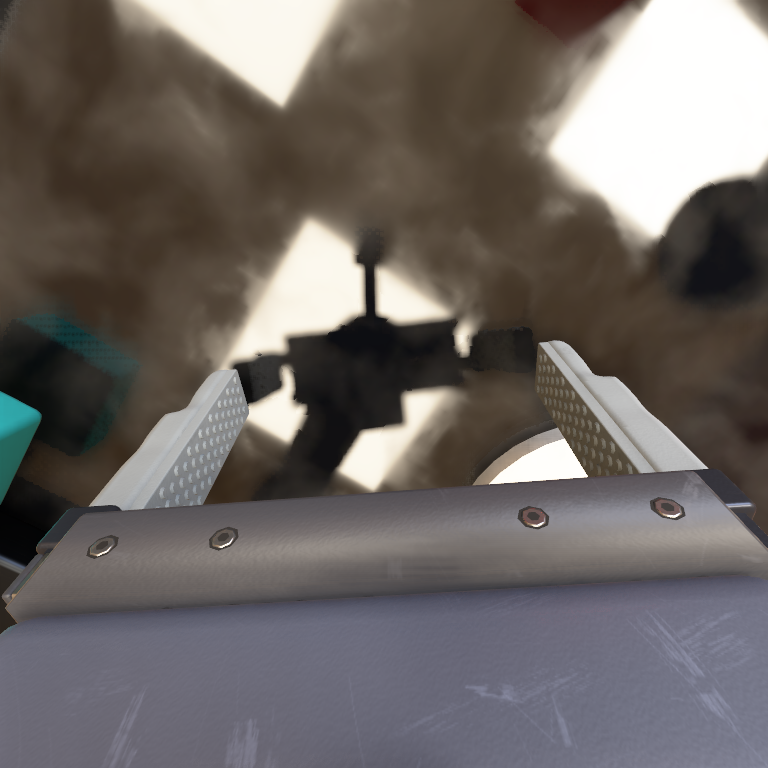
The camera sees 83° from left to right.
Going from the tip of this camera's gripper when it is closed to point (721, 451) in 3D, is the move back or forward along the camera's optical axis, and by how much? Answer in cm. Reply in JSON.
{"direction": "forward", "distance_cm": 2.5}

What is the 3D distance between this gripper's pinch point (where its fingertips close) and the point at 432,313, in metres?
0.031

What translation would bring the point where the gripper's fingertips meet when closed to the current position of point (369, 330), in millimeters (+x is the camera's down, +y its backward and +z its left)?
(-19, -5, 7)

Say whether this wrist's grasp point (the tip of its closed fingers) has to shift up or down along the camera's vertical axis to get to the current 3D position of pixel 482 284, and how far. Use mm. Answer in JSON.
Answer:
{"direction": "up", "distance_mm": 36}

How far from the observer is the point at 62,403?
173mm

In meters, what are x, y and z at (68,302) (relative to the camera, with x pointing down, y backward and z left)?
(-0.031, -0.162, 0.118)

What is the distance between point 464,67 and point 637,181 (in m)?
0.073

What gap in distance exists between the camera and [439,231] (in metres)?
0.159

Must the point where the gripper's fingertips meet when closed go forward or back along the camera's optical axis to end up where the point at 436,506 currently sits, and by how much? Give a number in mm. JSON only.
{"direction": "back", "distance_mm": 91}

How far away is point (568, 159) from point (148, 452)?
0.547 ft

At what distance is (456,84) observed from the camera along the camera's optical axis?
0.477 ft

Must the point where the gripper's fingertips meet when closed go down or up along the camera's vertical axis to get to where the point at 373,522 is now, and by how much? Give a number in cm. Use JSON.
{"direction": "down", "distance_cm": 2.5}

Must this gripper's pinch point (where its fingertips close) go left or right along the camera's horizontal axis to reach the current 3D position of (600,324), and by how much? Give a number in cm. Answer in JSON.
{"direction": "right", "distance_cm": 8.4}

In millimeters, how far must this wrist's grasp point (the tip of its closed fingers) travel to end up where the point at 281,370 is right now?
43

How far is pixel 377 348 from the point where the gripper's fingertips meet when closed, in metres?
0.014

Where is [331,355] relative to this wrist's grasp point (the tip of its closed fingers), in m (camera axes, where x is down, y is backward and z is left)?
(-0.009, -0.007, 0.022)

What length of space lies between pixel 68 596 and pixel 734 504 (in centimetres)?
11.5

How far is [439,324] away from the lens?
169mm

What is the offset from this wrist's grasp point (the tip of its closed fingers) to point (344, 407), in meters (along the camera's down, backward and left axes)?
(0.012, -0.013, 0.017)

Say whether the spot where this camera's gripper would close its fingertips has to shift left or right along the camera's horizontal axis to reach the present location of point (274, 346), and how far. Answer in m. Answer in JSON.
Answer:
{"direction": "left", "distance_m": 0.044}
